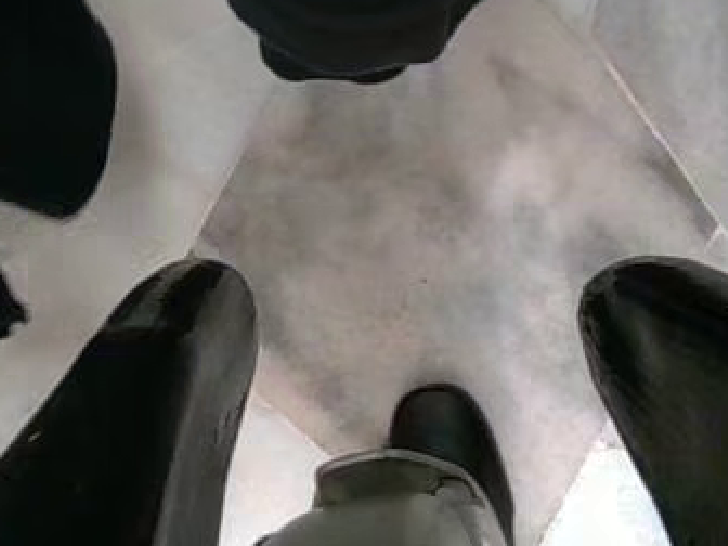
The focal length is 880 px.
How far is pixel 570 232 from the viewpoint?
60.2cm

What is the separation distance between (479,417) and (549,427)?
0.047m

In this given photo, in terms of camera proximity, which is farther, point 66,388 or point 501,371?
point 501,371

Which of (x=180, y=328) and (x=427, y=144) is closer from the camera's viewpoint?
(x=180, y=328)

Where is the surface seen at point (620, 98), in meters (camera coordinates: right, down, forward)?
(0.175, -0.120, 0.600)

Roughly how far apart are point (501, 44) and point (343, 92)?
115mm

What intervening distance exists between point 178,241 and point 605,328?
1.835 ft

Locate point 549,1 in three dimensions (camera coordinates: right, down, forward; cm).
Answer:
(12.9, -19.0, 60.5)

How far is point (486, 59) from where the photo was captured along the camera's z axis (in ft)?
2.000

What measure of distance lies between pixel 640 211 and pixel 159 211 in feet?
1.115

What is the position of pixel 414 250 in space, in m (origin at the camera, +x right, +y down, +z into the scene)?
(0.035, -0.017, 0.614)

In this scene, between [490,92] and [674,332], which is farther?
[490,92]

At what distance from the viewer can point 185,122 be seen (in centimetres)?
63.6

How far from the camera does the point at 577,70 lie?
60.3 centimetres

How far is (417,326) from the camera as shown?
0.613 m

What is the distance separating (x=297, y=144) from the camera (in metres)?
0.625

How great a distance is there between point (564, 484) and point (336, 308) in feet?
0.632

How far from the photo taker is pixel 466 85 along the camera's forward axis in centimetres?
61.1

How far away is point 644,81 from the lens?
0.598m

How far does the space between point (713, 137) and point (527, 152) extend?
0.122 metres

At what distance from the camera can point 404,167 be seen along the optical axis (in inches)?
24.22
